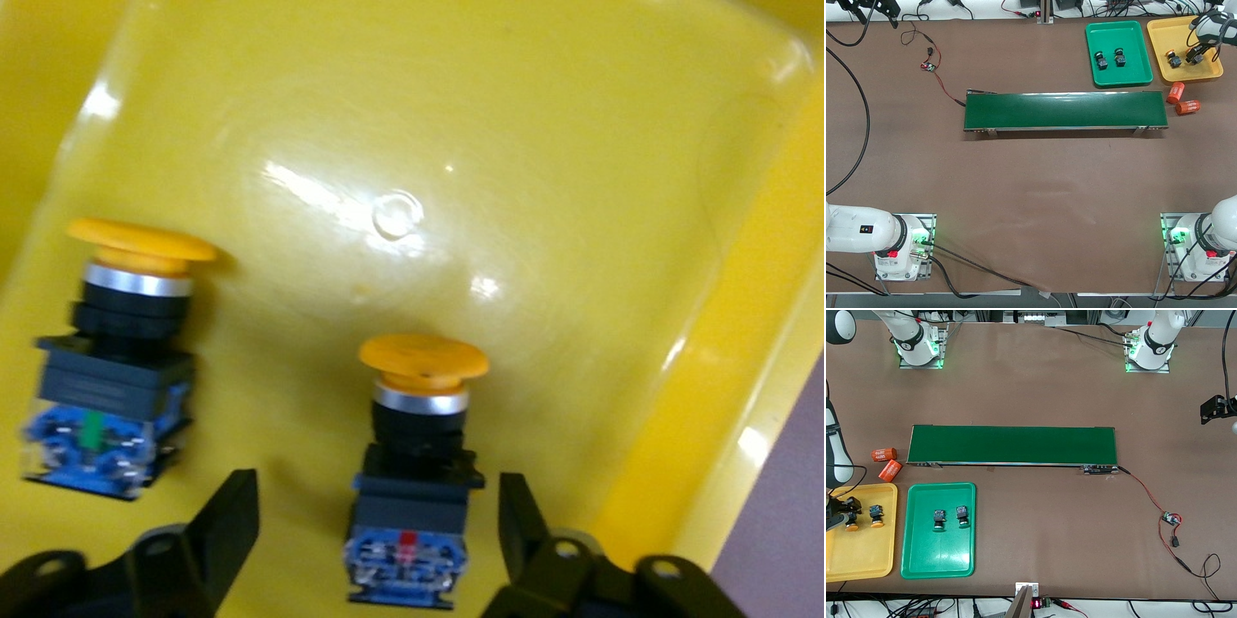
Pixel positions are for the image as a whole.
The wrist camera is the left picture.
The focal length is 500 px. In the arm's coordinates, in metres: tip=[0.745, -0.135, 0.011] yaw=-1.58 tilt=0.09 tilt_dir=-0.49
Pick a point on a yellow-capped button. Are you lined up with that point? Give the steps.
Yellow-capped button: pixel (410, 482)
Where the gripper would land: (383, 492)
Error right in the picture ≈ 0.008 m
Error up in the picture ≈ 0.011 m
Picture right, in the arm's axes = (cos(yaw), sin(yaw)) = (cos(-1.58), sin(-1.58)) = (-0.009, -1.000)
Picture up, in the arm's axes = (-sin(yaw), cos(yaw)) = (1.000, -0.009)
Move = error right × picture right + error up × picture up = 0.008 × (-0.009, -1.000) + 0.011 × (1.000, -0.009) = (0.011, -0.008) m
New position = tip + move = (0.745, -0.135) + (0.011, -0.008) = (0.756, -0.143) m
Distance to move = √(0.011² + (-0.008)²) = 0.014 m
Lined up (within 0.02 m)? 0.014 < 0.02, so yes
